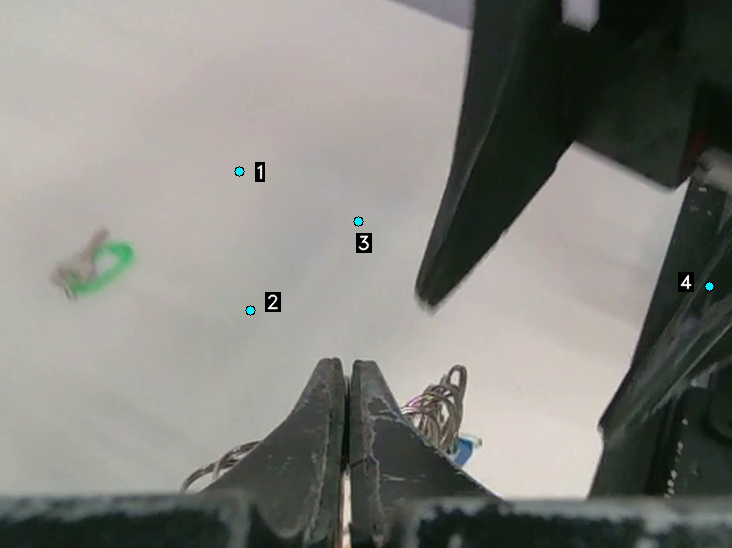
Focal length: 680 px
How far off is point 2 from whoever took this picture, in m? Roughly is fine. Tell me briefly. 0.44 m.
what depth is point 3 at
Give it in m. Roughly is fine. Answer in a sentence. Its depth is about 0.50 m.
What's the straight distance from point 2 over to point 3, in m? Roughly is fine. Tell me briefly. 0.11 m
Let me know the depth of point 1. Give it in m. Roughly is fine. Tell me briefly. Maybe 0.52 m.
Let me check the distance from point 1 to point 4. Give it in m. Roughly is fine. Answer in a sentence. It's about 0.41 m.
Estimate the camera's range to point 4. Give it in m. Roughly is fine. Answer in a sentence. The depth is 0.16 m.
